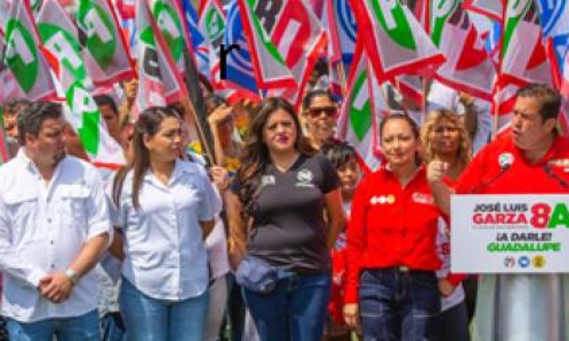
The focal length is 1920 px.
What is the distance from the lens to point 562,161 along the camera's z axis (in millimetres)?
8830

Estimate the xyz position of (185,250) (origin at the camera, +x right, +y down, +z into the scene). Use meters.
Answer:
(-0.48, 0.38, 9.27)

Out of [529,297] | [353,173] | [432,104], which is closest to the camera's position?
[529,297]

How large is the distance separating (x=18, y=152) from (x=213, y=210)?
1.03m

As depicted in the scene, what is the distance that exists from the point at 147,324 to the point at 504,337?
1812 millimetres

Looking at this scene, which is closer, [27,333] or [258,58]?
[27,333]

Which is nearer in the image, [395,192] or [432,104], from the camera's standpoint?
[395,192]

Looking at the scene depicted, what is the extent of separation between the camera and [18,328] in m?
9.06

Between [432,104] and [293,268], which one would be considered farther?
[432,104]

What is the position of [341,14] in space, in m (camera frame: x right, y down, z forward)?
(0.36, -0.99, 12.19)

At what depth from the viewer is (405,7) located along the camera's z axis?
11042mm

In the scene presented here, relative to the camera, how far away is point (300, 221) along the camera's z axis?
937 cm

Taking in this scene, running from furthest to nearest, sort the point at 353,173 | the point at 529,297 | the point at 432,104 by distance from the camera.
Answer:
the point at 432,104, the point at 353,173, the point at 529,297

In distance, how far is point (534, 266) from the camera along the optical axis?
27.6ft

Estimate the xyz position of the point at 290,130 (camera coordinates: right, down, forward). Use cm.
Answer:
(3, -20, 943)

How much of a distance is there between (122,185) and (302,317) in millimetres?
1092

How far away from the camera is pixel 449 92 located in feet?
42.9

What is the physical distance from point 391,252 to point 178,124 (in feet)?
3.93

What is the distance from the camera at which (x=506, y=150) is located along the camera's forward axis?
8.90m

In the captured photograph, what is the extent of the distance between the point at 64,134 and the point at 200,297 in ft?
3.55

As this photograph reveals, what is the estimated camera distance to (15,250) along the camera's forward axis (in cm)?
902

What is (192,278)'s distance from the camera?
9.31 meters

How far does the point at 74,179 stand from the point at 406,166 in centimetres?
160
